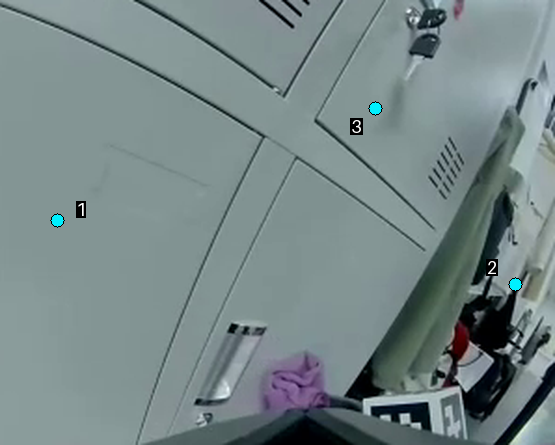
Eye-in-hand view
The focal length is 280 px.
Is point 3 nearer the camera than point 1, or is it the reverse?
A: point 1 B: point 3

A

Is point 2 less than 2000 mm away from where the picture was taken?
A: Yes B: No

A

